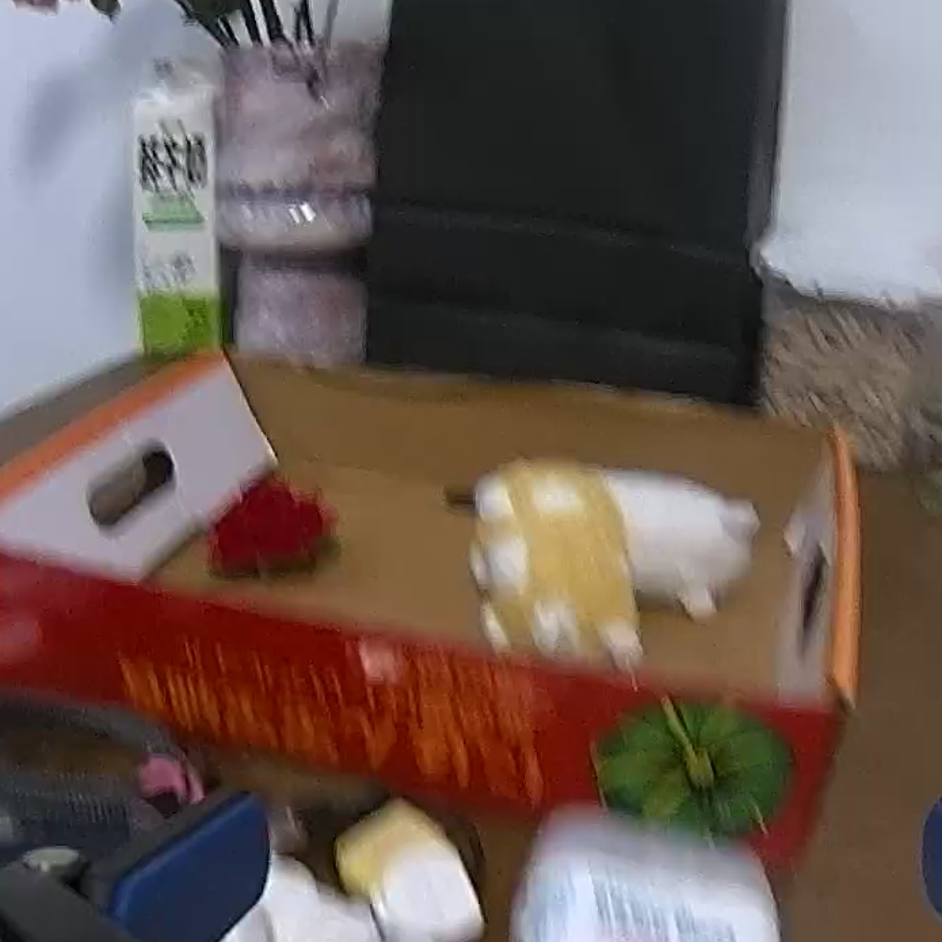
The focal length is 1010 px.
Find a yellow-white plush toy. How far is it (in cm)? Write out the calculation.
Position in the image: (548, 556)
Edge pixels: (475, 577), (628, 557)
Apparent span = sqrt((628 - 475)^2 + (577 - 557)^2) = 154 px
Physical span ≈ 6.0 cm
Depth = focal length * physical span / apparent span = 1010 * 6.0 / 154 = 39.4 cm
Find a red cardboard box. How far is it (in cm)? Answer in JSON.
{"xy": [361, 667], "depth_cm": 30.2}
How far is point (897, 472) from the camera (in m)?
0.622
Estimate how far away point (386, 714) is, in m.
0.310
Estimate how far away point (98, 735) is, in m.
0.323
